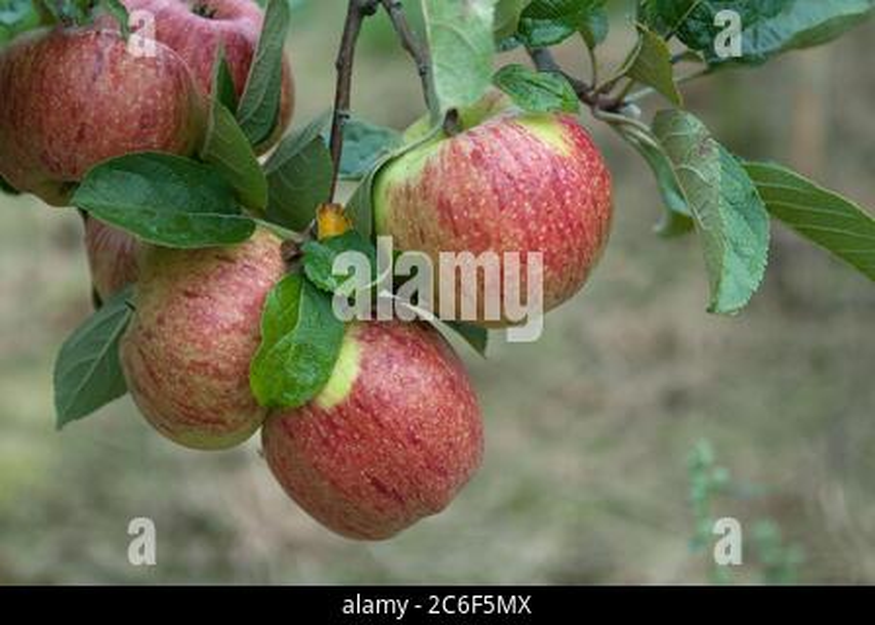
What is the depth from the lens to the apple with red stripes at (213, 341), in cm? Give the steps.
Opposite edges: (202, 249), (202, 450)
Actual span across the line of sight ≈ 6.5 cm
Apparent span = 450 − 249 = 201 px
Focal length ≈ 2620 px
Depth = focal length × actual span / apparent span = 2620 × 6.5 / 201 = 84.7 cm
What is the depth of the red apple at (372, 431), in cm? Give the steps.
Opposite edges: (454, 349), (304, 512)
Actual span across the line of sight ≈ 7.1 cm
Apparent span = √((454 − 304)² + (512 − 349)²) = 222 px
Depth = focal length × actual span / apparent span = 2620 × 7.1 / 222 = 83.8 cm
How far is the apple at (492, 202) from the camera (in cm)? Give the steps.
Opposite edges: (380, 172), (603, 250)
Actual span across the line of sight ≈ 7.4 cm
Apparent span = √((603 − 380)² + (250 − 172)²) = 236 px
Depth = focal length × actual span / apparent span = 2620 × 7.4 / 236 = 82.2 cm
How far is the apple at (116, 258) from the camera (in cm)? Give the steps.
Opposite edges: (87, 215), (101, 301)
Actual span across the line of sight ≈ 3.0 cm
Apparent span = √((101 − 87)² + (301 − 215)²) = 87 px
Depth = focal length × actual span / apparent span = 2620 × 3.0 / 87 = 90.3 cm
